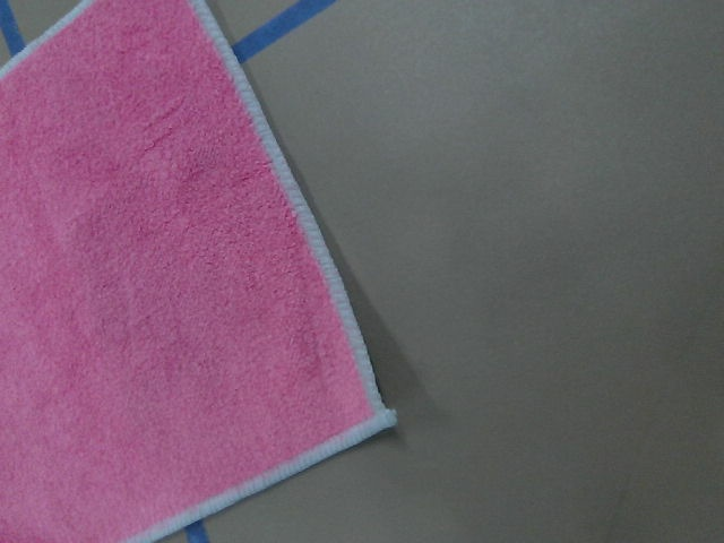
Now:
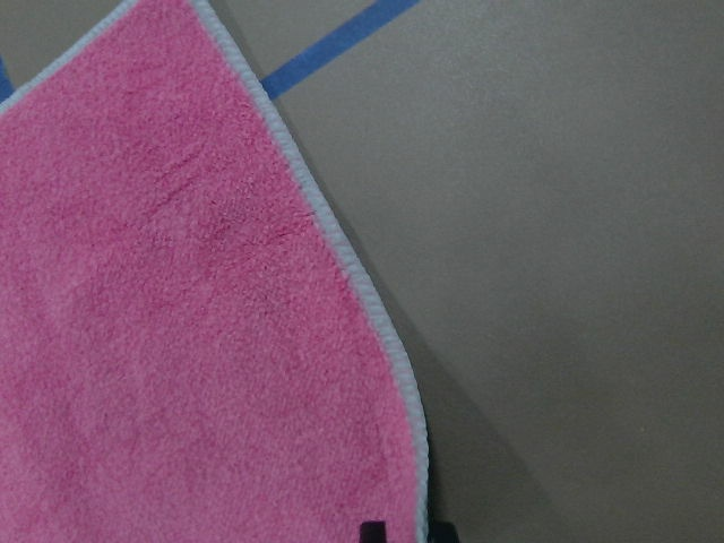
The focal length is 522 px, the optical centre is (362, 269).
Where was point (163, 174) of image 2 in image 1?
[149, 124]
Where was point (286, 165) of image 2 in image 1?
[250, 120]
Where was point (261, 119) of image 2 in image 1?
[231, 80]
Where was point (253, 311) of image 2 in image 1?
[220, 241]
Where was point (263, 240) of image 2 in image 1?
[229, 183]
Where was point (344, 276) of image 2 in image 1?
[293, 215]
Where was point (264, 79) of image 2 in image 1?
[235, 44]
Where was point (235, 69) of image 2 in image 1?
[210, 35]
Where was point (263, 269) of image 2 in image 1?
[228, 207]
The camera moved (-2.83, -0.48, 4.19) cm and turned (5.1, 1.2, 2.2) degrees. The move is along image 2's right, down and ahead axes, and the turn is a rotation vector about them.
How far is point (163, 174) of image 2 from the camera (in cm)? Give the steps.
Same point in image 1: (149, 124)
Lens distortion: small
With the camera's turn undone = (149, 124) rotated by (-5.1, -1.2, -2.2) degrees = (136, 180)
Parallax in x = 136 - 163 = -27 px
Pixels from centre = 136 - 362 = -226 px
Depth = (focal length * move right - pixels from centre * move ahead) / parallax = (522 * (-2.83) - (-226) * 4.19) / (-27) = (-1477.26 - (-946.94)) / (-27) = -530.32 / (-27) = 19.6 cm
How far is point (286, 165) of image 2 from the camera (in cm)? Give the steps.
Same point in image 1: (250, 120)
Lens distortion: small
With the camera's turn undone = (250, 120) rotated by (-5.1, -1.2, -2.2) degrees = (236, 173)
Parallax in x = 236 - 286 = -50 px
Pixels from centre = 236 - 362 = -126 px
Depth = (focal length * move right - pixels from centre * move ahead) / parallax = (522 * (-2.83) - (-126) * 4.19) / (-50) = (-1477.26 - (-527.94)) / (-50) = -949.32 / (-50) = 19.0 cm
